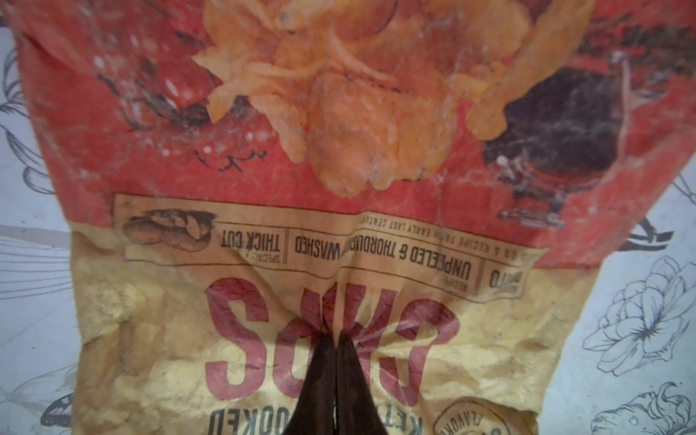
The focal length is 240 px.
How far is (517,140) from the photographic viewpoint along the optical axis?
7.5cm

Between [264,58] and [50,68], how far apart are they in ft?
0.195

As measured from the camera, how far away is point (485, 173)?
79mm

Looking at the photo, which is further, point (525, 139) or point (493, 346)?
point (493, 346)

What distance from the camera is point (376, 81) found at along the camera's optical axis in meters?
0.074

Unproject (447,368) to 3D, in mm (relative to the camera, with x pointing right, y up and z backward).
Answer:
(47, -62, -104)

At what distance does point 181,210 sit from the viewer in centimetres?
8.1

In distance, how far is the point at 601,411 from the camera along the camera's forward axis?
0.444 feet

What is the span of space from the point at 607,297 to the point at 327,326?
138mm

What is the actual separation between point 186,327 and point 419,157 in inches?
4.06

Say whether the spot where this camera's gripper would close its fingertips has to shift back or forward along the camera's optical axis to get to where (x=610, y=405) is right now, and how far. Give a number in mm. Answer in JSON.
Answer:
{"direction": "forward", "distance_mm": 39}

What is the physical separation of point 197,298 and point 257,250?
0.098 feet

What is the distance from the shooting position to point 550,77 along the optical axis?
0.233 feet

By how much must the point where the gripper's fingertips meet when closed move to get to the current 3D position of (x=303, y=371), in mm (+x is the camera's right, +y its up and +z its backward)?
(-13, -8, -1)

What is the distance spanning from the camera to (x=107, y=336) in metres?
0.094

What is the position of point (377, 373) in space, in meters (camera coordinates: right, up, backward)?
(0.016, -0.061, -0.098)

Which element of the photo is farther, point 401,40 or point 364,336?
point 364,336

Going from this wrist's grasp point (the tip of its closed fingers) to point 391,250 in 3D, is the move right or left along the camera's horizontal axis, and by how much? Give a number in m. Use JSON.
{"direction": "right", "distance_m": 0.020}

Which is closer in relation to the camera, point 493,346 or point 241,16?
point 241,16

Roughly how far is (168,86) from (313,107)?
0.139 feet

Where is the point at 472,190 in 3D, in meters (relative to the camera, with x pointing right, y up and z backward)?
(0.045, 0.007, -0.081)

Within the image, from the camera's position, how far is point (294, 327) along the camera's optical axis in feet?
0.311

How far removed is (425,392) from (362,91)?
11.5 cm

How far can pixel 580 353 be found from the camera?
125 millimetres

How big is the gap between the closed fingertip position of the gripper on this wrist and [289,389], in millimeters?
25
